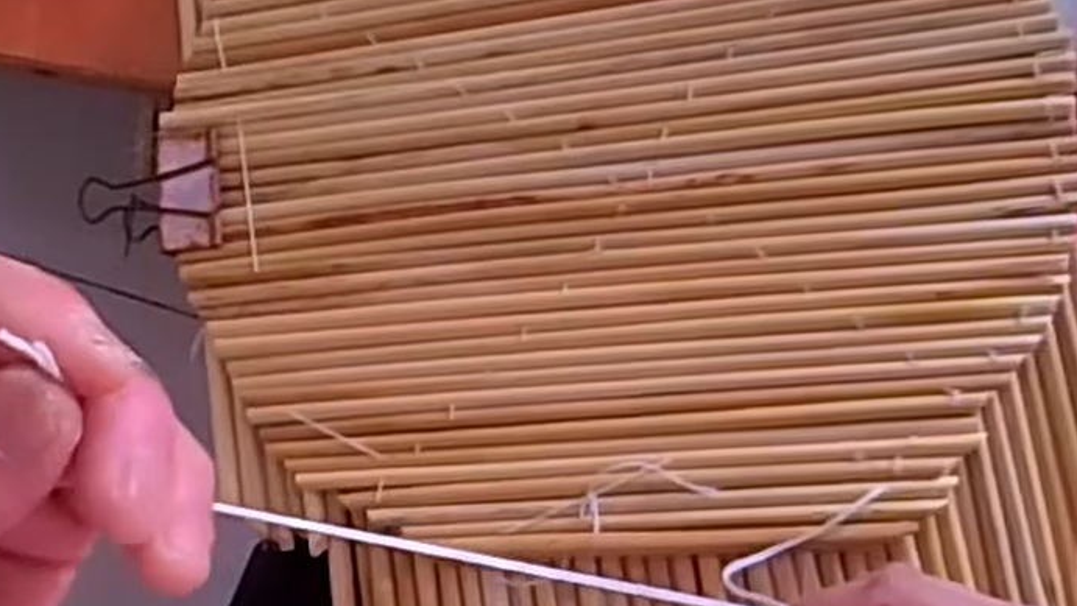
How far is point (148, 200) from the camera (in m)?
0.48
